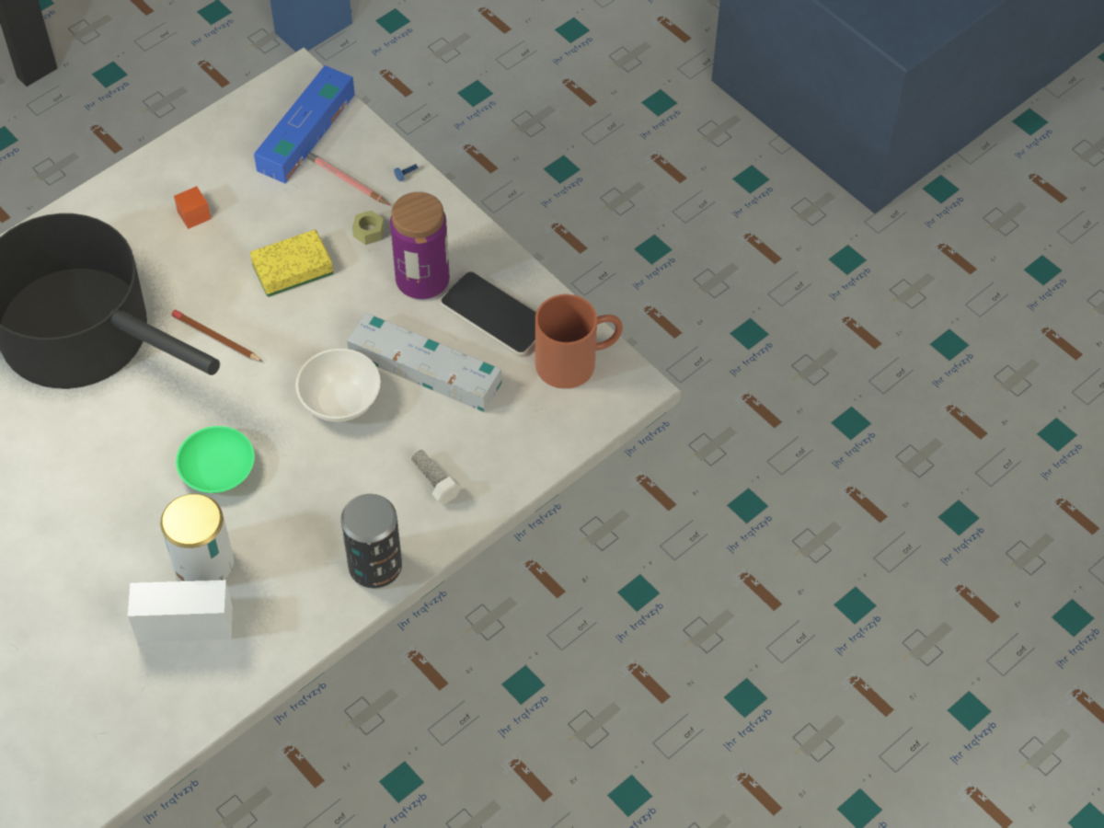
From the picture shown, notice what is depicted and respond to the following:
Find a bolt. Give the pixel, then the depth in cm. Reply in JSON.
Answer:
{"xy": [436, 477], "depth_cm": 255.4}

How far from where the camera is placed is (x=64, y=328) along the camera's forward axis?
2.694 metres

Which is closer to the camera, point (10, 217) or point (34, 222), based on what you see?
point (34, 222)

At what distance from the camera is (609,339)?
2656 mm

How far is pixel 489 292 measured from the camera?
2727mm

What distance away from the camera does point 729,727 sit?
3.133m

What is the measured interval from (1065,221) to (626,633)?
1147mm

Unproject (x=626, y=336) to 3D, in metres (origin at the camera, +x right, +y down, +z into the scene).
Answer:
(0.127, -0.133, 3.527)

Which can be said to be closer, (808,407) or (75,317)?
(75,317)

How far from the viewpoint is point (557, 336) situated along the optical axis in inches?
105.63

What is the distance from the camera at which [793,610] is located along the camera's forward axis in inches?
127.66

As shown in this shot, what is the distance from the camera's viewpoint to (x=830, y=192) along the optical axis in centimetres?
370.2

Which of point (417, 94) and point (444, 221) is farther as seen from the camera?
point (417, 94)

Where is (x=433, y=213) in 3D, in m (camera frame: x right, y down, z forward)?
(-0.151, -0.255, 2.622)

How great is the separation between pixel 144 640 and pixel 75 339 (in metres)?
0.395

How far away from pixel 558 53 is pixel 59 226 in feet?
4.715

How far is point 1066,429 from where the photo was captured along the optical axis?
343.1 centimetres

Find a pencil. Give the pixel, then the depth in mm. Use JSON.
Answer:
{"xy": [214, 335], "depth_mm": 2684}

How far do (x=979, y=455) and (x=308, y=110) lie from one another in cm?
127.6
